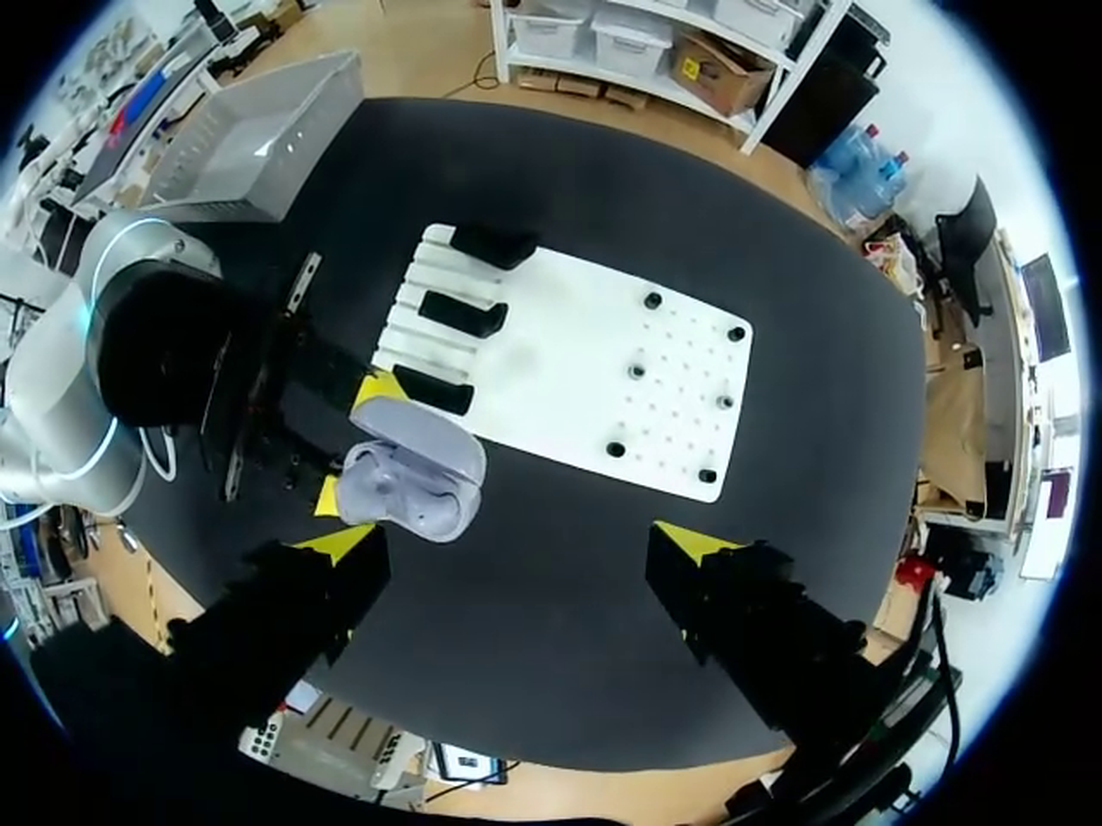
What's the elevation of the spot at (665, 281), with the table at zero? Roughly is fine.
Its height is 0 millimeters.
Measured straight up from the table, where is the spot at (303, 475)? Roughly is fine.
It's 142 millimeters up.
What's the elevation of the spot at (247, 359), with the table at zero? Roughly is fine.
Its height is 150 millimeters.
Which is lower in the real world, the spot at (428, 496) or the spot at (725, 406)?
It's the spot at (725, 406).
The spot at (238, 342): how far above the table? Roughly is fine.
Its height is 152 millimeters.
